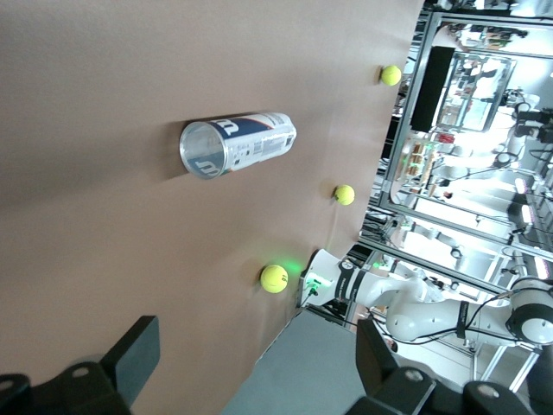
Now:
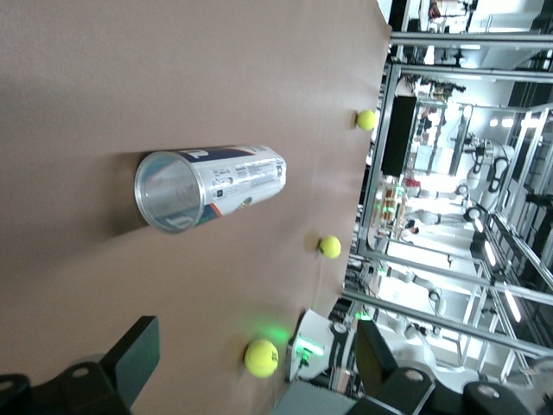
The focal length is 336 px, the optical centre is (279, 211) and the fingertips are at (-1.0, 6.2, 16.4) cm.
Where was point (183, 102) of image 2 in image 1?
[215, 77]
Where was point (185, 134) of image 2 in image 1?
[216, 102]
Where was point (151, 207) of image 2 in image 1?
[191, 160]
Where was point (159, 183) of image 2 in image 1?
[196, 144]
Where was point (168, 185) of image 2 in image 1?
[202, 145]
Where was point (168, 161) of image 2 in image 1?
[202, 129]
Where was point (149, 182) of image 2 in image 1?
[190, 143]
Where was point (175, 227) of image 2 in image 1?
[207, 175]
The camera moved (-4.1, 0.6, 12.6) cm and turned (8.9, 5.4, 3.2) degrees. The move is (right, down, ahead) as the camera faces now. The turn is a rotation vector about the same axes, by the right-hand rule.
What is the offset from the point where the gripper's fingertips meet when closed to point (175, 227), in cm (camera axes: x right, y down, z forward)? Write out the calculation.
Same point in image 1: (207, 175)
Lens distortion: small
With the camera's turn undone = (207, 175) rotated by (-8.9, -5.4, -3.2) degrees = (173, 232)
Disparity in y = 232 - 227 = 5 px, too small to triangulate
Depth ≈ 31.7 cm
Right of the camera = (x - centre x) * depth / focal length = (175 - 279) * 31.7 / 336 = -9.8 cm
Down from the camera = (y - centre y) * depth / focal length = (227 - 211) * 31.7 / 336 = 1.5 cm
Offset = (right, down, depth) - fingertips = (-9.8, 1.5, 31.7) - (-1.0, 6.2, 16.4) = (-8.8, -4.7, 15.3) cm
Between the fingers? no
